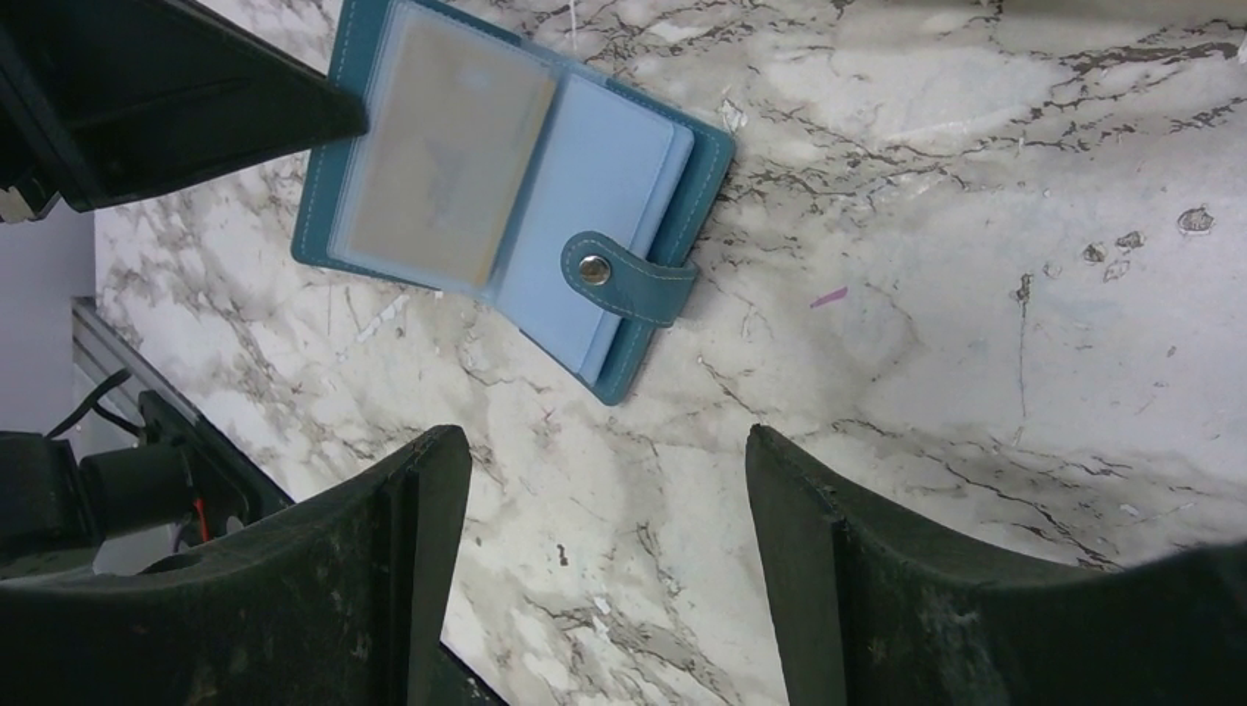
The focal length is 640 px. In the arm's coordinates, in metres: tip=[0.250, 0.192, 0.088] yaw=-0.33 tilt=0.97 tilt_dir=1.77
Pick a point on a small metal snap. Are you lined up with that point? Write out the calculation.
Small metal snap: pixel (594, 268)
Going straight down, the gripper lands at: (749, 397)
Error right in the image ~ -0.038 m
Error up in the image ~ 0.043 m
Image right, in the arm's axes = (cos(yaw), sin(yaw)) = (cos(-0.33), sin(-0.33)) = (0.946, -0.324)
Image up, in the arm's axes = (-sin(yaw), cos(yaw)) = (0.324, 0.946)
Move = error right * image right + error up * image up = -0.038 * (0.946, -0.324) + 0.043 * (0.324, 0.946) = (-0.022, 0.053) m
Goal = tip + move = (0.250, 0.192) + (-0.022, 0.053) = (0.228, 0.245) m
Length of the move = sqrt((-0.022)**2 + 0.053**2) = 0.057 m
Lined up (within 0.02 m)? 0.057 >= 0.02, so no
